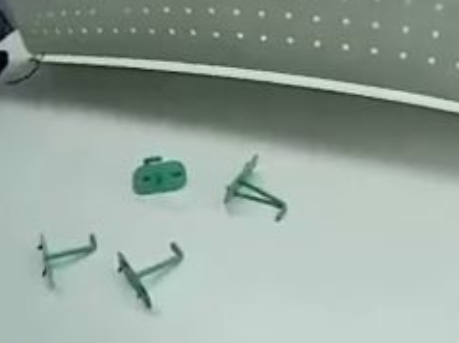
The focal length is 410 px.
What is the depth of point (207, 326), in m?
0.239
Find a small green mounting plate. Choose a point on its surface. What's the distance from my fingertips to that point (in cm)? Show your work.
Where the fingertips would meet: at (270, 335), depth ~ 12.8 cm
Small green mounting plate: at (159, 176), depth ~ 32.4 cm
Ahead = object depth - fingertip depth = 32.4 - 12.8 = 19.6 cm
Right of the fingertips ~ -7.3 cm
Down from the fingertips ~ -5.0 cm
Distance = sqrt(ahead**2 + right**2 + down**2) = sqrt(19.6**2 + (-7.3)**2 + (-5.0)**2) = 21.5 cm
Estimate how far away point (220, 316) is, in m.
0.243
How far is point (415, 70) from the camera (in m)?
0.329
